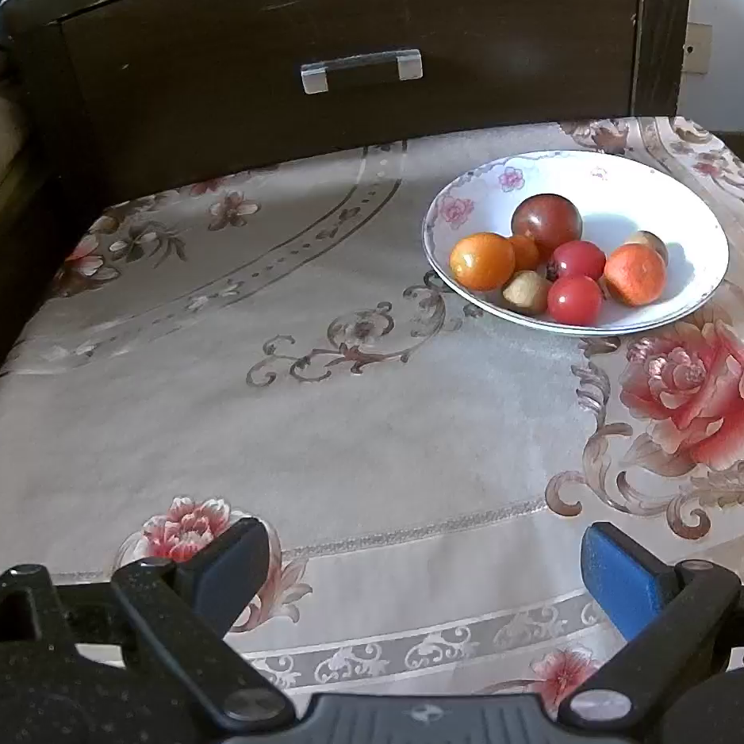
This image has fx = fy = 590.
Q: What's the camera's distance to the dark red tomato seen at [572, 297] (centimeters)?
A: Roughly 29.7 cm.
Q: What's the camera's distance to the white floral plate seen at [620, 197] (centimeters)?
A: Roughly 37.7 cm.
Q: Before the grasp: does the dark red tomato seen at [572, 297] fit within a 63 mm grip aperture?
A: Yes.
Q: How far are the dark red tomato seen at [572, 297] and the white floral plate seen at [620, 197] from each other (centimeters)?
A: Roughly 13.1 cm.
